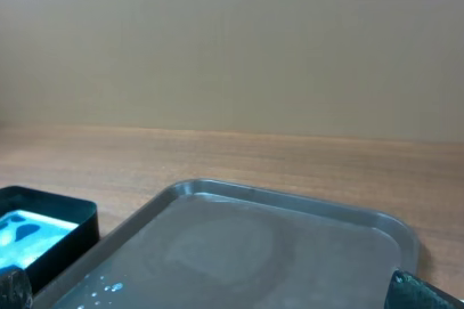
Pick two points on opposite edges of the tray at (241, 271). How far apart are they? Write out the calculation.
True size ≈ 32.6 cm
Opposite edges: (68, 268), (415, 268)
Size in the image = 415 - 68 = 347 px
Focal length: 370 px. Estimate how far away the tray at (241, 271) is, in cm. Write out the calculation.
Distance from the camera = focal length * true size / size in the image = 370 * 32.6 / 347 = 34.8 cm
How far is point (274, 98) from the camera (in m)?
0.628
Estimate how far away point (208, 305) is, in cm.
32.3
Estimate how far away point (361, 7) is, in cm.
51.5
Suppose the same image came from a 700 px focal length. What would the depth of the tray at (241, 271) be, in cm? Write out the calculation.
Distance from the camera = focal length * true size / size in the image = 700 * 32.6 / 347 = 65.8 cm
